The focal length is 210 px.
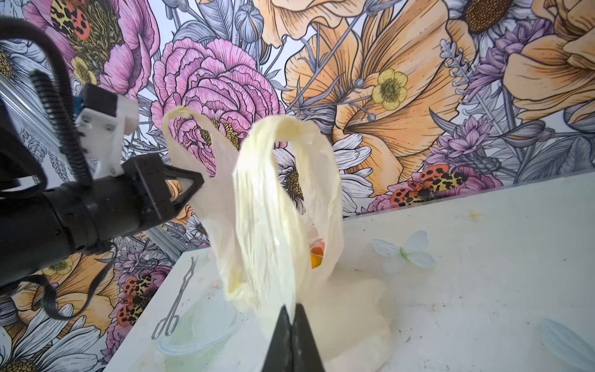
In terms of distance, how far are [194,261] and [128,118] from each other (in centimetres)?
61.4

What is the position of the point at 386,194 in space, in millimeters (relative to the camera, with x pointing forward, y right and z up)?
(506, 232, 4)

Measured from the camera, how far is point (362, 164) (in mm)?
471

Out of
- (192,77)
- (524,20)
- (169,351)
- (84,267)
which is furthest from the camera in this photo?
(84,267)

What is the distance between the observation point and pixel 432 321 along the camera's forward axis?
31.2 cm

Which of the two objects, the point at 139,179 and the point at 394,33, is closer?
the point at 139,179

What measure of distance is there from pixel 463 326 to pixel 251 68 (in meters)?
0.525

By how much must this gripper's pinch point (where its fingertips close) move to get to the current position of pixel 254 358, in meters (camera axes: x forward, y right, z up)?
(0.300, -0.069, -0.235)

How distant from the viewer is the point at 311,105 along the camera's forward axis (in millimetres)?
419

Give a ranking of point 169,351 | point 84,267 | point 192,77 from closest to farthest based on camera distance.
1. point 192,77
2. point 169,351
3. point 84,267

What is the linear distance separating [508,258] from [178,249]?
0.965 metres

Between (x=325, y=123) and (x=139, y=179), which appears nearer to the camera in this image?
(x=139, y=179)

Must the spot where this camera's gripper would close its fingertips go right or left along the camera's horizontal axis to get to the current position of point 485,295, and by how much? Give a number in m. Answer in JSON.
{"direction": "right", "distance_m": 0.286}

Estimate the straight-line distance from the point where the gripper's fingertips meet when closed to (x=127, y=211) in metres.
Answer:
0.192

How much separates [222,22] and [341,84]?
0.779ft

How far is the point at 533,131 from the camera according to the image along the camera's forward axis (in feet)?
1.198

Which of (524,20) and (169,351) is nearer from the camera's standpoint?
(524,20)

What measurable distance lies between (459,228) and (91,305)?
37.91 inches

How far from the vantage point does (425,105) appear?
0.375m

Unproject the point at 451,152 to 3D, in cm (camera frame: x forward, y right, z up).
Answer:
(41.5, 31.9, 8.2)

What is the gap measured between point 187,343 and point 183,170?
0.429 m

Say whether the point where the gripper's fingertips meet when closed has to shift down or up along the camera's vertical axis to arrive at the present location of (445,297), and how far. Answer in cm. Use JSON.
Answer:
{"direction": "down", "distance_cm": 9.6}

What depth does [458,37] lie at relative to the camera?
0.314 m

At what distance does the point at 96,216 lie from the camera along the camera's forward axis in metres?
0.181

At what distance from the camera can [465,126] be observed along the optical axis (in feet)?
1.252

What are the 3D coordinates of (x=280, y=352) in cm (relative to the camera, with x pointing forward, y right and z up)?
(6.5, -0.3, -4.5)

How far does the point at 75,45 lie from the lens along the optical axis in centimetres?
45.5
